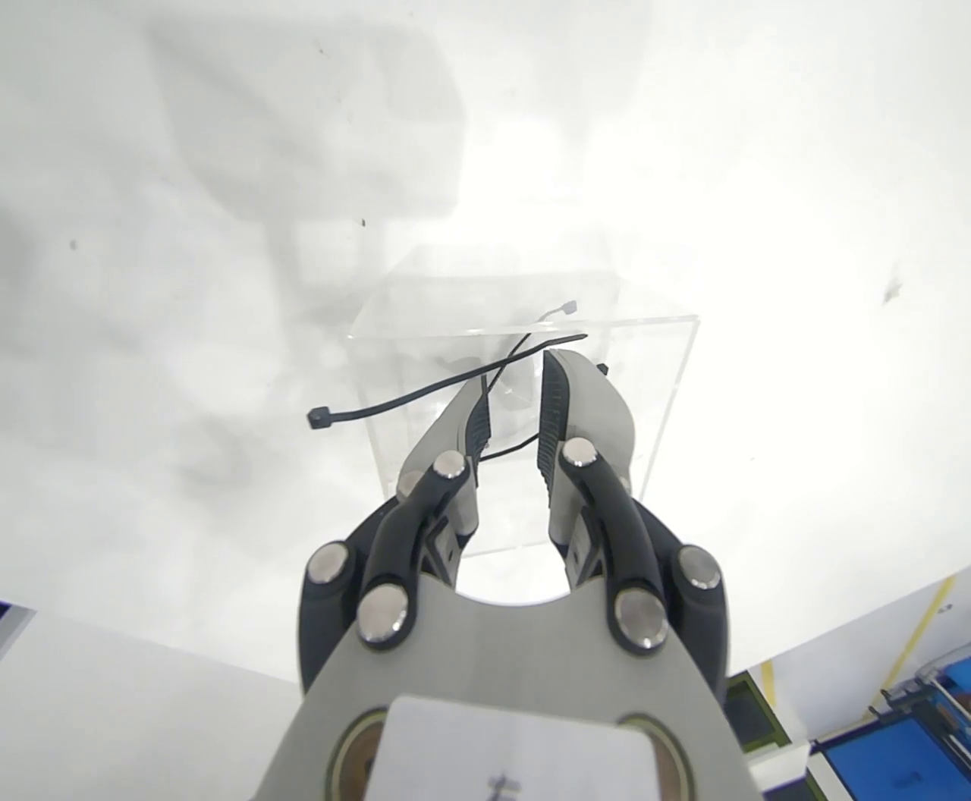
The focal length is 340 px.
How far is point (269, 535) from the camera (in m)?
0.160
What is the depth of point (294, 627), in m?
0.201
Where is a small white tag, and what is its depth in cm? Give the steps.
Location: (440, 749)
Edge pixels: (378, 748), (652, 748)
Size in the image = 652 - 378 = 274 px
Actual size ≈ 3.4 cm
Depth = focal length · actual size / size in the image = 340 · 3.4 / 274 = 4.2 cm
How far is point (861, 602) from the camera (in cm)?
37.8
